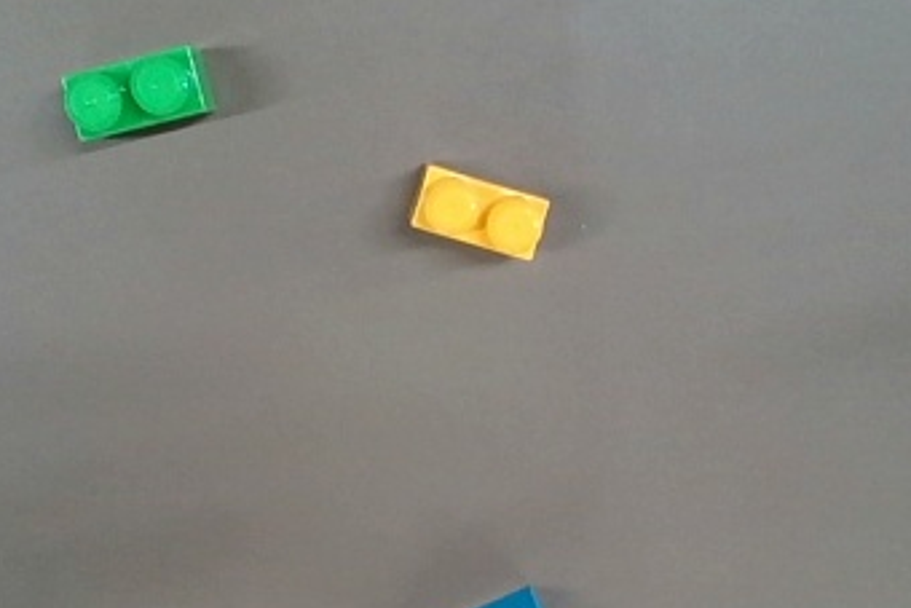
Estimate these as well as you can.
**Question:** Measure the width of the green two-stud brick @ (x=156, y=89) from the image. Measure in cm. Tell me briefly.
**Answer:** Edge to edge, the green two-stud brick @ (x=156, y=89) spans 3.1 centimetres.

**Question:** Length of the green two-stud brick @ (x=156, y=89) (longest side), in cm? Use a full sentence.
**Answer:** The span of the green two-stud brick @ (x=156, y=89) along its longest direction is 6.7 centimetres.

**Question:** Not the pixel distance, the real one: how far is the yellow block @ (x=467, y=210) from the green two-stud brick @ (x=156, y=89), in cm? Use a full sentence.
**Answer:** In the real scene, the yellow block @ (x=467, y=210) and the green two-stud brick @ (x=156, y=89) are separated by 15.4 centimetres, point to point.

